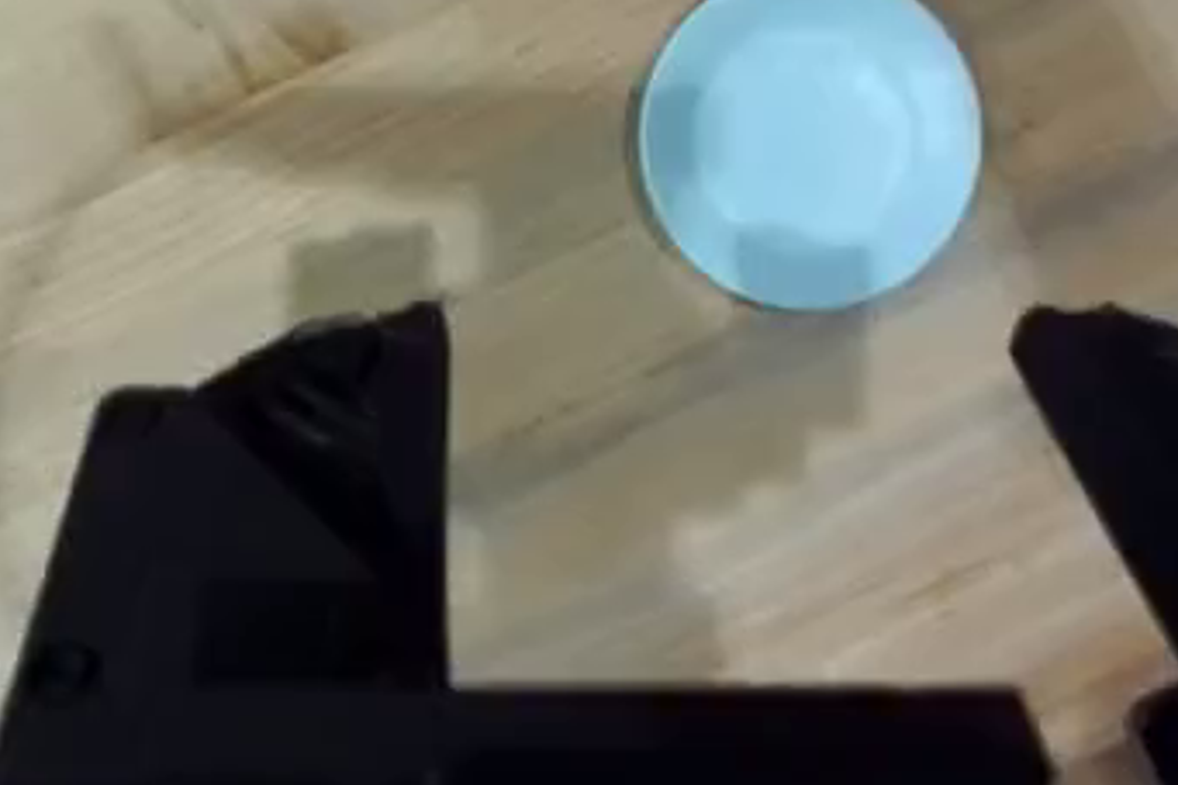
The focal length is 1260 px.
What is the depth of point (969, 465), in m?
0.433
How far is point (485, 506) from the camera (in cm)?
42.4
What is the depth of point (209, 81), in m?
0.416
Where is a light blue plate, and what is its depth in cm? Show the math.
Location: (806, 140)
Edge pixels: (685, 15), (932, 262)
Size in pixels = √((932 − 685)² + (262 − 15)²) = 349 px
Physical size ≈ 11.7 cm
Distance from the camera = focal length × physical size ÷ size in pixels = 1260 × 11.7 ÷ 349 = 42.2 cm
